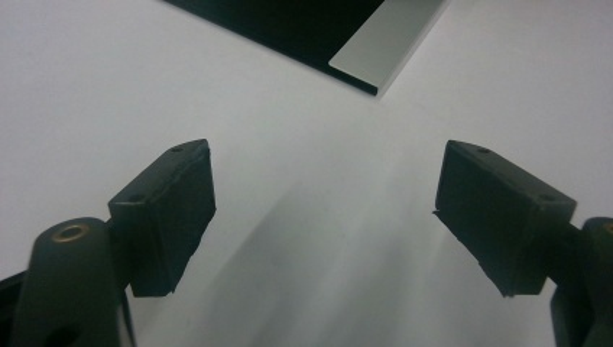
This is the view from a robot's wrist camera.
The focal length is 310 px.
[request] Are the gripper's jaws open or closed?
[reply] Open
[request] Given the spot at pixel (362, 49) and pixel (269, 304), return the one farther from the camera. Reply in plain English.
[reply] The spot at pixel (362, 49), by depth.
[request] Which has the larger depth value, pixel (386, 91) or pixel (242, 323)? Reply in plain English.
[reply] The more distant is pixel (386, 91).
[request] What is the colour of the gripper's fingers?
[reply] Black
[request] What depth does the camera see pixel (10, 175) at? Reply in plain English.
[reply] Looks like 0.132 m.
[request] If you measured from the camera, would pixel (493, 165) or pixel (396, 300) be closer? Reply in plain English.
[reply] Pixel (493, 165).
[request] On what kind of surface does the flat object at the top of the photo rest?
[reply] A plain white surface
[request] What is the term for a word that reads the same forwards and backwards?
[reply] Such a word is called a palindrome.
